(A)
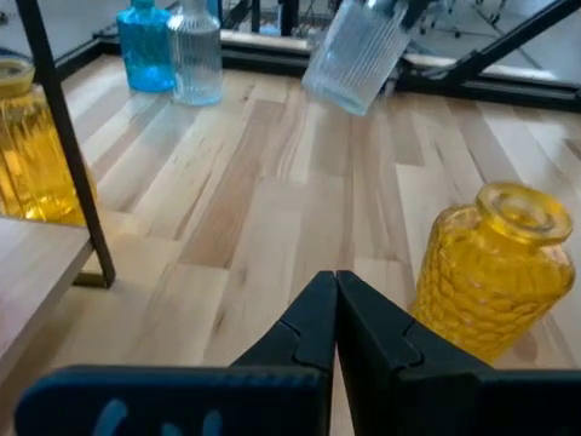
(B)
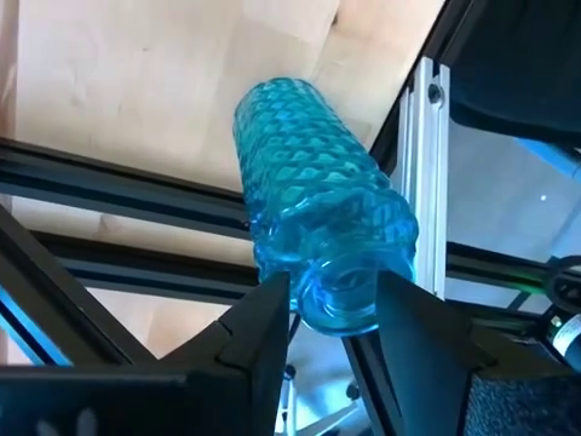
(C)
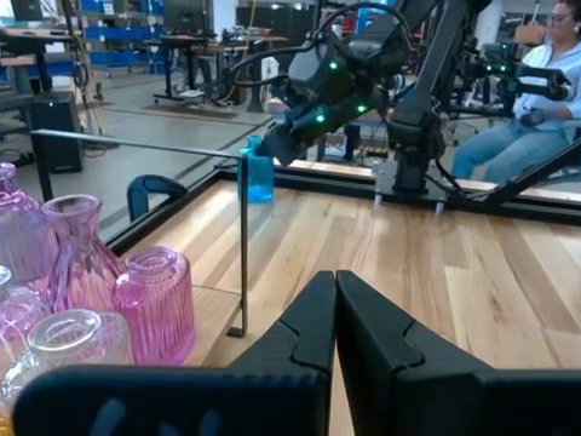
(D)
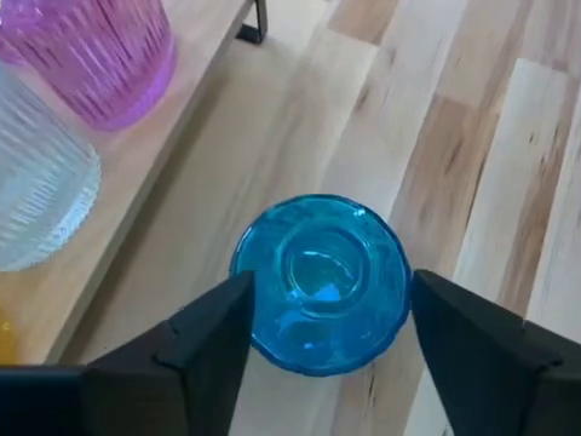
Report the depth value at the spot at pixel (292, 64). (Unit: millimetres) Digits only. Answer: 257
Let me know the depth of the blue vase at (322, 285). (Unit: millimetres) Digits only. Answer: 114
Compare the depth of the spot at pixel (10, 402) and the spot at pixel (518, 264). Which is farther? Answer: spot at pixel (518, 264)
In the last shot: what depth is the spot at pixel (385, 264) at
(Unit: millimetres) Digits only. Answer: 115
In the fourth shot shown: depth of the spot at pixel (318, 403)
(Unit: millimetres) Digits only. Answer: 199
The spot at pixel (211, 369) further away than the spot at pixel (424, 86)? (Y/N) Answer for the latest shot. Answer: N
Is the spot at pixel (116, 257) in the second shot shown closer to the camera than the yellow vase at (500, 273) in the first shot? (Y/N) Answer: N
